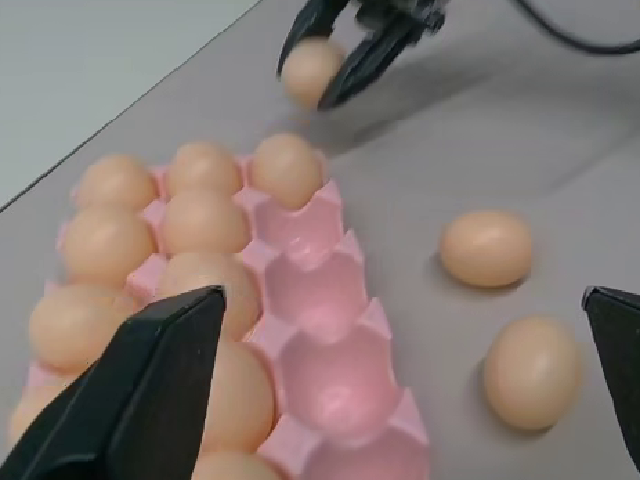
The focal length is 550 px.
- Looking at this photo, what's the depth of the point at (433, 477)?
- It's roughly 19.7 cm from the lens.
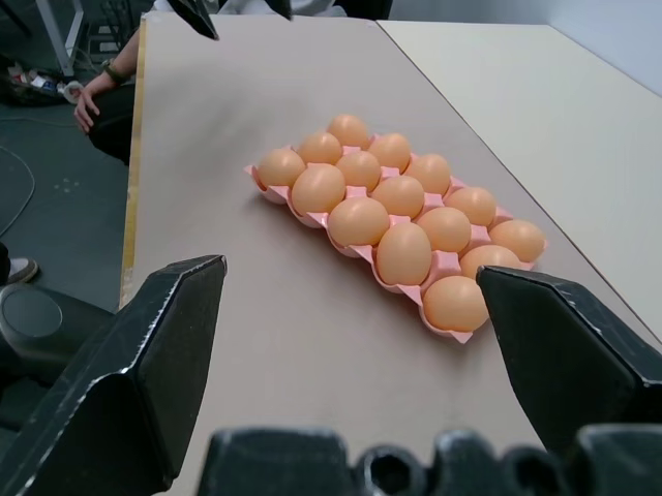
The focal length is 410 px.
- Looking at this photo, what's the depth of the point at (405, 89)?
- It's roughly 54.7 cm from the lens.
